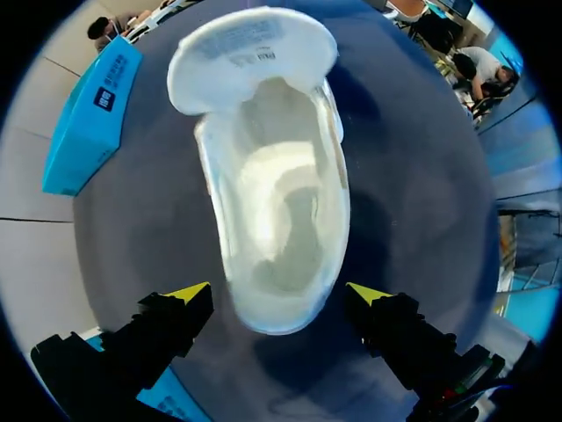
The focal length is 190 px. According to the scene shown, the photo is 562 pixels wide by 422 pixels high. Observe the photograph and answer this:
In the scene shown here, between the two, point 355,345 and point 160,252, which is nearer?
point 355,345

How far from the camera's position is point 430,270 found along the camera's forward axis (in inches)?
6.54

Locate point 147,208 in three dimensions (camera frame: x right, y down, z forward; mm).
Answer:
(-197, -10, 228)

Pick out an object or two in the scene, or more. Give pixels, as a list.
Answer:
- tongue (254, 51)

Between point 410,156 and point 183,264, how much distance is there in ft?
1.037

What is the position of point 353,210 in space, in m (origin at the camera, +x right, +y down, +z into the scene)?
(0.078, -0.005, 0.186)

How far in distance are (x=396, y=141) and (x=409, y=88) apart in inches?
4.38

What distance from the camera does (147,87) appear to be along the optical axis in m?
0.251

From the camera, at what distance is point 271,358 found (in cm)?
19.3

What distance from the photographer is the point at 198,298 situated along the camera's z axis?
0.276 ft

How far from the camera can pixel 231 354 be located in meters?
0.201

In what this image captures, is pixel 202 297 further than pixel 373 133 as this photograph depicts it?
No

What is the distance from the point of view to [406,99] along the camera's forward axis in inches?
6.91

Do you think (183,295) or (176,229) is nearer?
(183,295)

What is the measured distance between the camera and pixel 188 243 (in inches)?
8.43

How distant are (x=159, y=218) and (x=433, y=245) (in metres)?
0.363

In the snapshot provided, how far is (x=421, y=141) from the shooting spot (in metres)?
0.172

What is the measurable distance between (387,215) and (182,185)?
253 mm
